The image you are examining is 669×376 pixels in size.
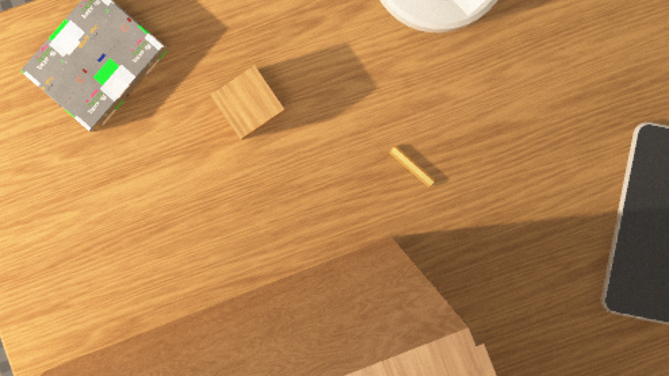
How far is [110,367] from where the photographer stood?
0.77 m

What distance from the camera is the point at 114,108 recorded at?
0.89 meters

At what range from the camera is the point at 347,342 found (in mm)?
521

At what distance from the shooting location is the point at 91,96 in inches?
34.08

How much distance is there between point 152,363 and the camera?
706 millimetres

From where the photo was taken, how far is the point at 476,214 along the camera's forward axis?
90.7 centimetres

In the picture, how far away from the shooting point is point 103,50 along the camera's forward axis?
0.86 meters

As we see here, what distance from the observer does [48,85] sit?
865 millimetres

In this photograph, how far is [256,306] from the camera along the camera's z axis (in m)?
0.79
